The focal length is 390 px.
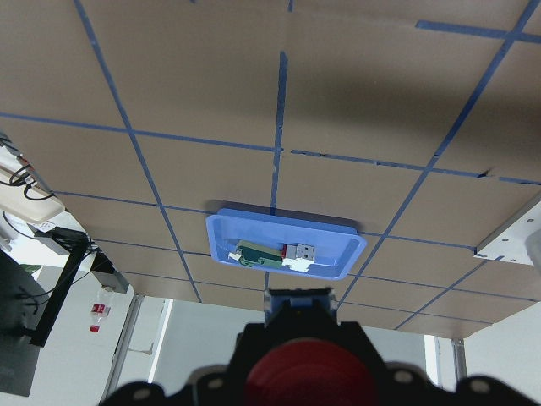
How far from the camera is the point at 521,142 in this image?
54.3 centimetres

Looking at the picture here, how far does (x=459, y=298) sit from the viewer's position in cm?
107.5

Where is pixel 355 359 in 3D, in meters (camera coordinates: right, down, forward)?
(0.026, 0.049, 0.122)

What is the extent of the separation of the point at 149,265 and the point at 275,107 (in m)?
0.797

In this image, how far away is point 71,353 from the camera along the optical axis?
214.5cm

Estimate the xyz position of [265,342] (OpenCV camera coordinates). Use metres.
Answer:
(-0.002, 0.048, 0.137)

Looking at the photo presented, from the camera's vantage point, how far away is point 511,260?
0.828 metres

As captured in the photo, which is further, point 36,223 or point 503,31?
point 36,223

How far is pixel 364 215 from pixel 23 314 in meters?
1.041

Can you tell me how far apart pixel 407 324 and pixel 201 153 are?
1.032m

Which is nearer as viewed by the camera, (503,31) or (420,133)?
(503,31)

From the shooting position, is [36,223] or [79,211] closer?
[79,211]

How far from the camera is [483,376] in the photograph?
0.107 metres

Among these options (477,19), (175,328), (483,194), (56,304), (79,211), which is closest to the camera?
(477,19)

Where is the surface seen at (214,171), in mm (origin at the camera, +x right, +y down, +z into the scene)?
(-103, -57, 701)

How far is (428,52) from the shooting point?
442 millimetres

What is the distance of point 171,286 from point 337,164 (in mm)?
896

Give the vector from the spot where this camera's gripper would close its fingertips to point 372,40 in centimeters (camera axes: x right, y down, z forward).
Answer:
(10.0, -23.9, 27.8)

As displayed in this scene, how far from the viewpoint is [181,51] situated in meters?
0.485

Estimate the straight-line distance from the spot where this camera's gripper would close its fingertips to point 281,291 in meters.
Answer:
0.024

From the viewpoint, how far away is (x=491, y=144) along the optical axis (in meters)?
0.553

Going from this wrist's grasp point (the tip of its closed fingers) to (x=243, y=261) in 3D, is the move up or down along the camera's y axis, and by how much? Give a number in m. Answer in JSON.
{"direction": "down", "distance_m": 0.082}

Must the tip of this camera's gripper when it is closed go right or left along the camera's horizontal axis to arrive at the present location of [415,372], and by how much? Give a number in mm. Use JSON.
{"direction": "right", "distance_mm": 30}

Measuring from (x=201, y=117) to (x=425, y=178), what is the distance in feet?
1.213

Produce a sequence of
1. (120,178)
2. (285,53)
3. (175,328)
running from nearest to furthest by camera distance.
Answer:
(285,53) < (120,178) < (175,328)

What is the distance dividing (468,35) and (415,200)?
13.01 inches

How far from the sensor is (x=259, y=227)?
0.864 metres
